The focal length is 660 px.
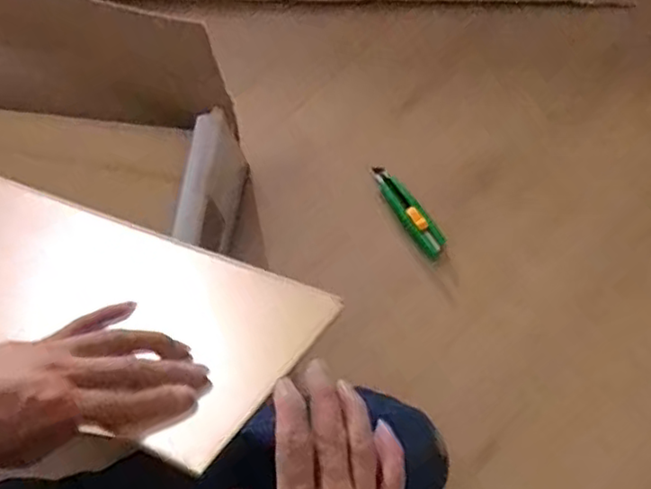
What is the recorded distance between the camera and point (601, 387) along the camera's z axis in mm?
862

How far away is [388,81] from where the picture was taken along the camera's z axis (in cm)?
105.3

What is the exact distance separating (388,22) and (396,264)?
0.464m

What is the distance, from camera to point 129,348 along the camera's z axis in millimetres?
466

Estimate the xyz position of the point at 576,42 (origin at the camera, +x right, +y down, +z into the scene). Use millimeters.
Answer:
(405, -326, 1066)

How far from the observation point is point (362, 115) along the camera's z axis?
3.371 ft

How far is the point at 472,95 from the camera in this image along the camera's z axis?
40.63 inches

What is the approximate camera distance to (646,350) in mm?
884

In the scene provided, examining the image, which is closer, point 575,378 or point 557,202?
point 575,378

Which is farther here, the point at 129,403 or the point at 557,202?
the point at 557,202

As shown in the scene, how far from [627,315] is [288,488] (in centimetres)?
67.3

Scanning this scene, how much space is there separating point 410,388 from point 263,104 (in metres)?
0.497

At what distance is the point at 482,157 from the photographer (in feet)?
3.254

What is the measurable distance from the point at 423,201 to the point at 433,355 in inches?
9.01

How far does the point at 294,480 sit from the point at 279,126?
71.9 cm

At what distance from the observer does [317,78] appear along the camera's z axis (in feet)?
3.516

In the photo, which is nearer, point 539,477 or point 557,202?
point 539,477

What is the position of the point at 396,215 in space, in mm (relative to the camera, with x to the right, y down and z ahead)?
(102, -42, 943)

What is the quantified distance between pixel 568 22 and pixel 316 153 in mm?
476

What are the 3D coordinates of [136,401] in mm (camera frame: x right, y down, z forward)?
(-125, 103, 435)

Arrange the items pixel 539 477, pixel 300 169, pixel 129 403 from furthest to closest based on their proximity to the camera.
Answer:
pixel 300 169 → pixel 539 477 → pixel 129 403

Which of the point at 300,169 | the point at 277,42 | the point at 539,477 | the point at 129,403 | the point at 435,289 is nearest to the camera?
the point at 129,403

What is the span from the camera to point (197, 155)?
2.805ft
